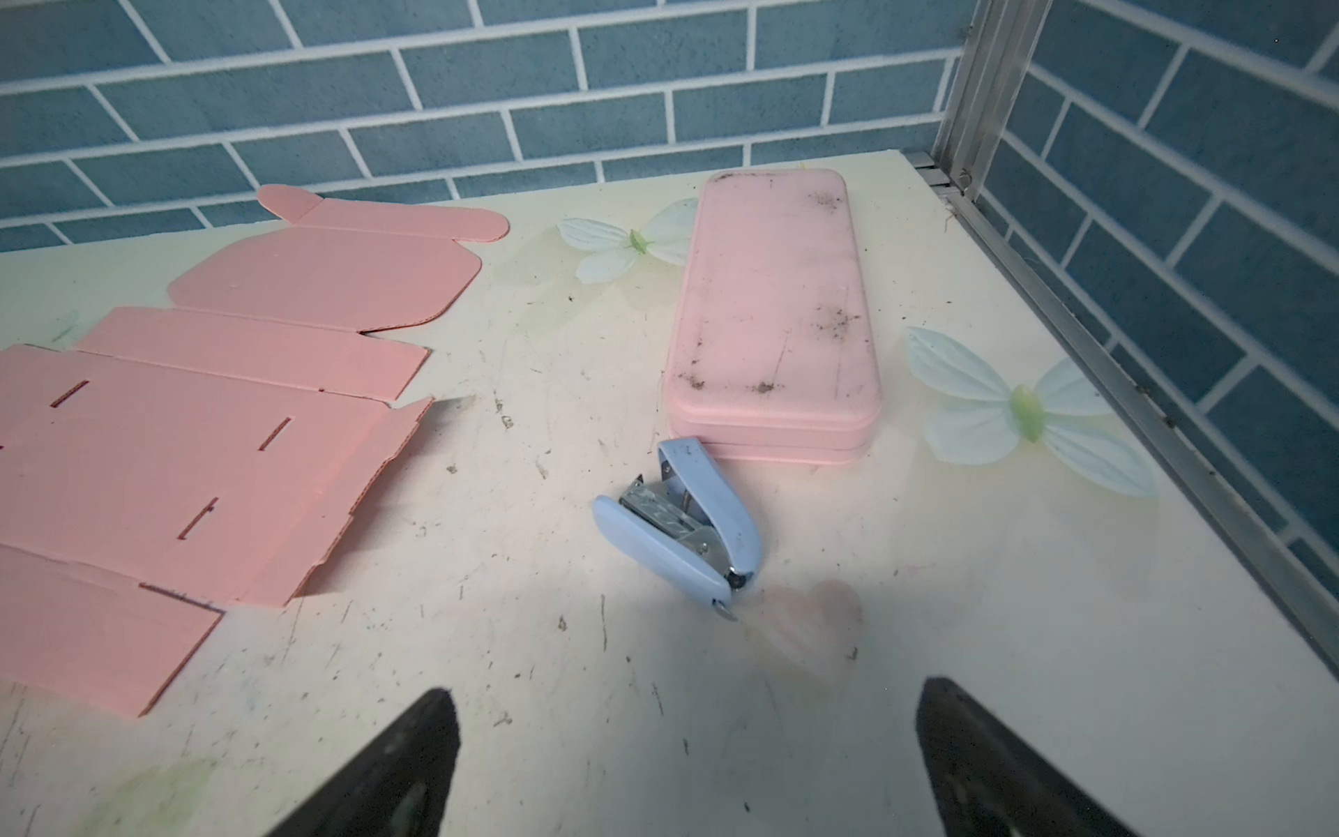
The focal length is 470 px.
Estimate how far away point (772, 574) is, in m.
0.17
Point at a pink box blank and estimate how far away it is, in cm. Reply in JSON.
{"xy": [774, 390], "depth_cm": 18.8}
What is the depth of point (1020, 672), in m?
0.15
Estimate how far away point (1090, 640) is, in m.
0.16
